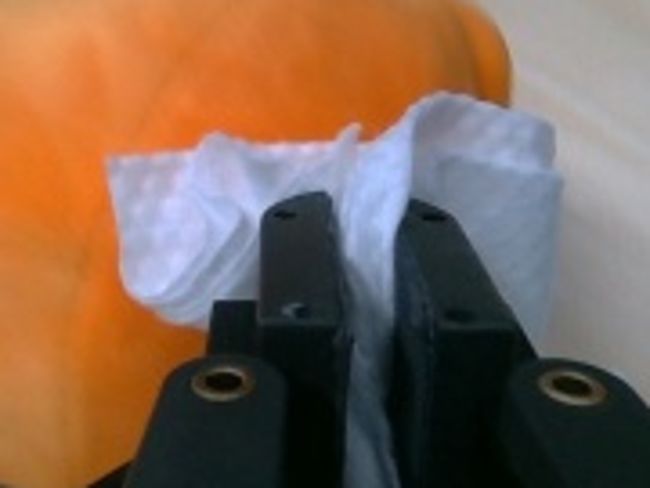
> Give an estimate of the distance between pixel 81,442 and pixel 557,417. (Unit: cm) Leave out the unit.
6.5
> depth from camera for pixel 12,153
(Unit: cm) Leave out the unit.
11.9
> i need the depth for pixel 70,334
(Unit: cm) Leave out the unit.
10.6
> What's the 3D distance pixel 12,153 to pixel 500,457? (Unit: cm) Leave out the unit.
8.5
